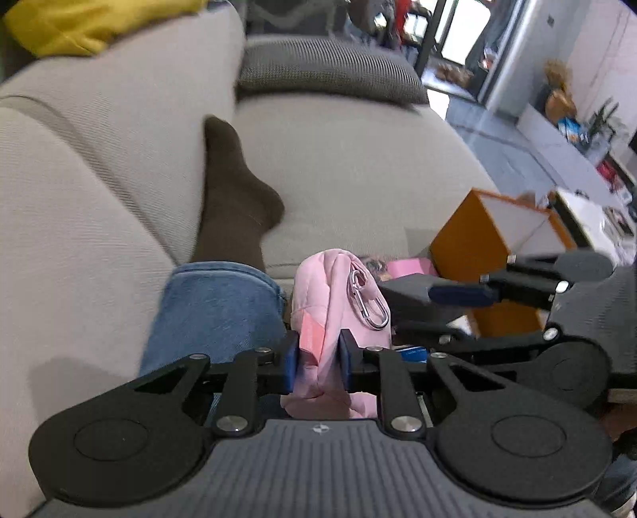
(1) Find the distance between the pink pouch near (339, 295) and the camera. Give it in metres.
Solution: 0.153 metres
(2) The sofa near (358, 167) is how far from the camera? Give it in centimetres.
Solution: 50.8 centimetres
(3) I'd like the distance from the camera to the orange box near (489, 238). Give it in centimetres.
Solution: 28.5 centimetres
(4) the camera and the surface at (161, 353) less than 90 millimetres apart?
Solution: Nope
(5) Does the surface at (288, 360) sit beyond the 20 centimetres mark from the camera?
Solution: Nope
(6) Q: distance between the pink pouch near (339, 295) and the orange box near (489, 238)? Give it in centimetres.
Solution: 22.3 centimetres
